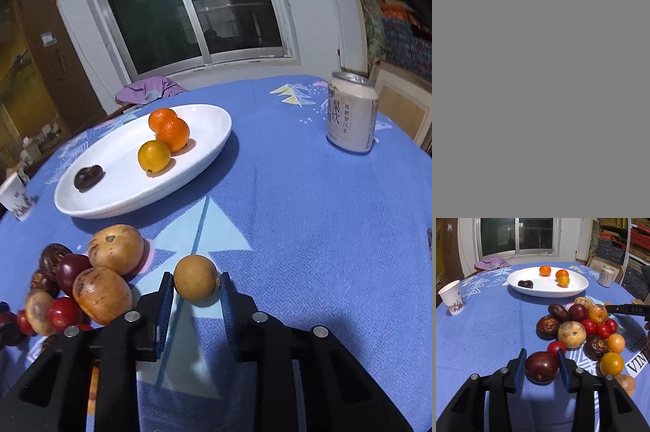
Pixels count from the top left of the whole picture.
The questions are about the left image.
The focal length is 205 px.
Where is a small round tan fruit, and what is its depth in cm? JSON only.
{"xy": [195, 279], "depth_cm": 11.3}
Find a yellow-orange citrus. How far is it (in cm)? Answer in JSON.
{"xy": [154, 156], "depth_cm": 20.9}
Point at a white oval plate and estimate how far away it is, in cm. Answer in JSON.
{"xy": [116, 209], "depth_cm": 16.9}
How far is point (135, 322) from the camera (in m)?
0.072
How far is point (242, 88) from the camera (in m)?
0.394
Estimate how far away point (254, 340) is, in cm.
6.8
